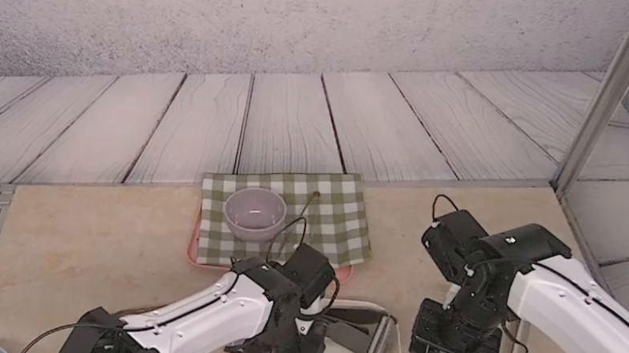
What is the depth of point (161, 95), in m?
1.109
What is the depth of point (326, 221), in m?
1.166
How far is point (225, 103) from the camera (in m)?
1.132
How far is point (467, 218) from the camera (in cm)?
69.5
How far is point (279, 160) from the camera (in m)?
1.233
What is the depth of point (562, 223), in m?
1.192
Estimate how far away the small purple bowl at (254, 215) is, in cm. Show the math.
Physical span ≈ 11.0 cm
Edge pixels: (224, 215), (283, 215)
Span in pixels = 283 - 224 = 59 px
Focal length ≈ 610 px
Depth = focal length * physical span / span in pixels = 610 * 11.0 / 59 = 113.7 cm
